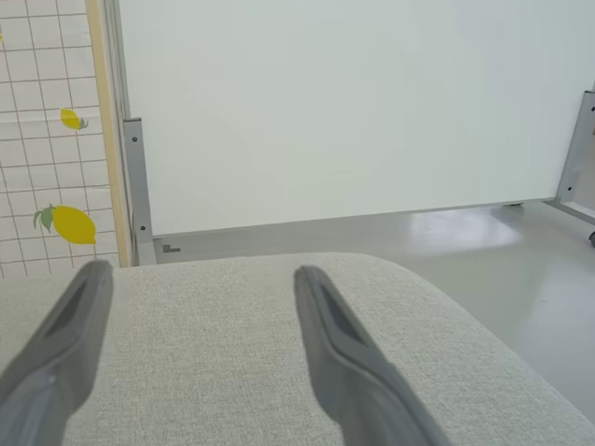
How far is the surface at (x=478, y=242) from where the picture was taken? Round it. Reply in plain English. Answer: From the look of it, the surface at (x=478, y=242) is 138 cm from the camera.
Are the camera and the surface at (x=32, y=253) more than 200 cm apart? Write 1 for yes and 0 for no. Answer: 0
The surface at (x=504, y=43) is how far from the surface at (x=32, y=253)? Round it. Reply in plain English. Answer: Measured point to point, the surface at (x=32, y=253) and the surface at (x=504, y=43) are 117 cm apart.
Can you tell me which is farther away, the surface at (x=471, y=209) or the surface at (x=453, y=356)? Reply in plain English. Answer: Of the surface at (x=471, y=209) and the surface at (x=453, y=356), the one farther from the camera is the surface at (x=471, y=209).
